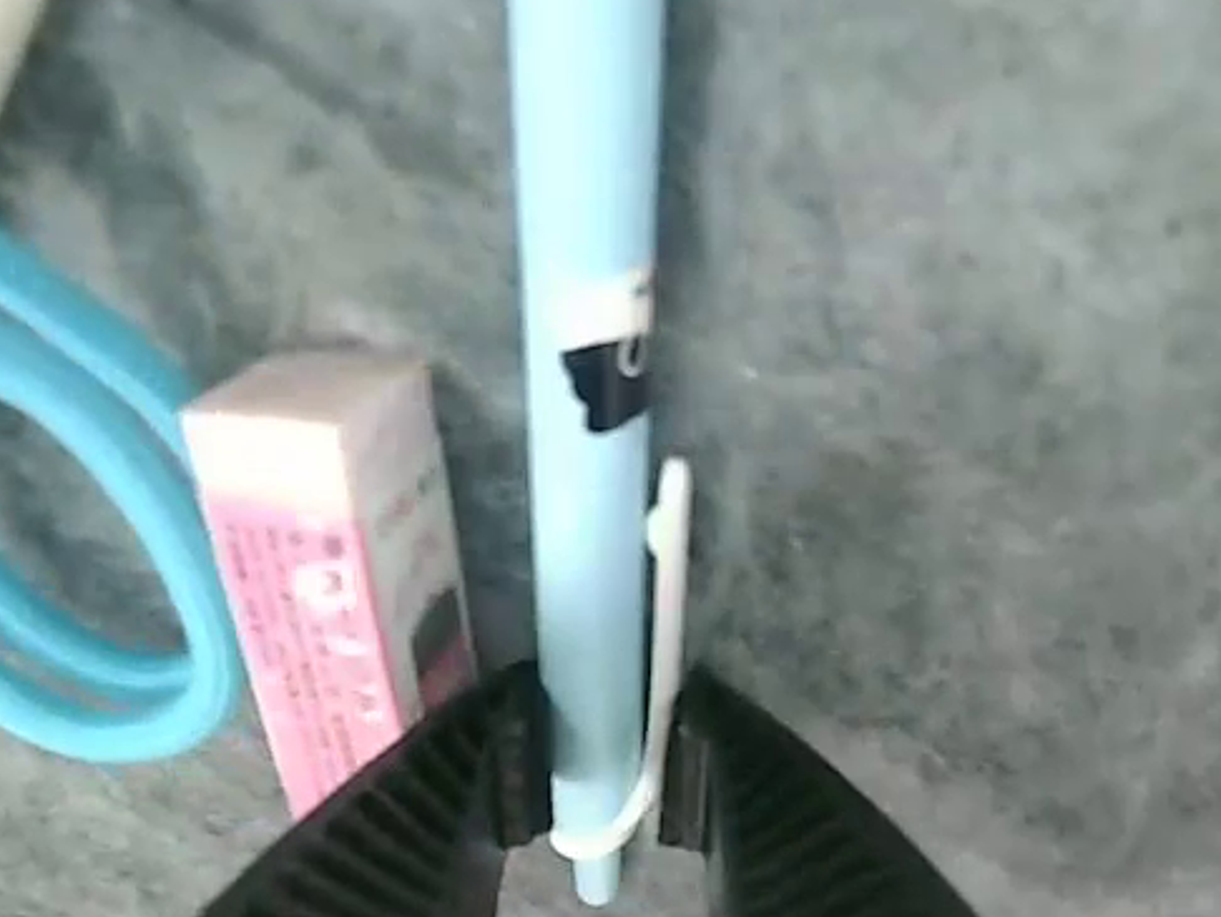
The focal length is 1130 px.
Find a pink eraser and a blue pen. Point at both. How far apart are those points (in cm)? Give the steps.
Pink eraser: at (332, 569), depth ≈ 9.8 cm
Blue pen: at (584, 229), depth ≈ 8.4 cm
Difference across the image ≈ 3.4 cm
Depth difference = 9.8 − 8.4 = 1.4 cm
Distance = √(difference across the image² + depth difference²) = √(3.4² + 1.4²) = 3.7 cm
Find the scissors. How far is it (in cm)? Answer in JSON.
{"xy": [6, 330], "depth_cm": 9.5}
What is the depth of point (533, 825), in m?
0.113
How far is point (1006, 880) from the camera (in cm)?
13.0
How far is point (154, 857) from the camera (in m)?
0.145
